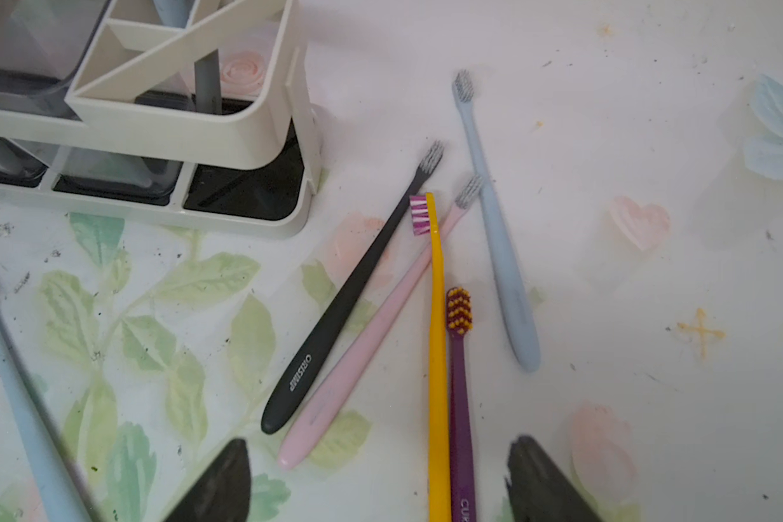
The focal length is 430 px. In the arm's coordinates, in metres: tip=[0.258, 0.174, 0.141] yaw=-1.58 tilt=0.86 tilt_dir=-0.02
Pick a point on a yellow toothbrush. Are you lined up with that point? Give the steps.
Yellow toothbrush: at (435, 374)
Spot straight below the gripper: (377, 427)
Offset right in the image ≈ 0.029 m
Offset up in the image ≈ 0.023 m
Image right, in the arm's axes = (cos(yaw), sin(yaw)) = (cos(-1.58), sin(-1.58)) = (-0.009, -1.000)
Image up, in the arm's axes = (-sin(yaw), cos(yaw)) = (1.000, -0.009)
Move = offset right × image right + offset up × image up = 0.029 × (-0.009, -1.000) + 0.023 × (1.000, -0.009) = (0.023, -0.029) m
New position = tip + move = (0.258, 0.174) + (0.023, -0.029) = (0.281, 0.145) m
Length of the move = √(0.023² + (-0.029)²) = 0.037 m
Lined up (within 0.02 m)? 0.037 ≥ 0.02, so no
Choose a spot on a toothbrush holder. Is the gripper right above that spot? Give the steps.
Toothbrush holder: at (176, 137)
Spot straight below the gripper: (377, 427)
Offset right in the image ≈ -0.081 m
Offset up in the image ≈ 0.098 m
Image right, in the arm's axes = (cos(yaw), sin(yaw)) = (cos(-1.58), sin(-1.58)) = (-0.009, -1.000)
Image up, in the arm's axes = (-sin(yaw), cos(yaw)) = (1.000, -0.009)
Move = offset right × image right + offset up × image up = -0.081 × (-0.009, -1.000) + 0.098 × (1.000, -0.009) = (0.099, 0.080) m
New position = tip + move = (0.258, 0.174) + (0.099, 0.080) = (0.357, 0.254) m
Length of the move = √(0.099² + 0.080²) = 0.127 m
Lined up (within 0.02 m)? 0.127 ≥ 0.02, so no
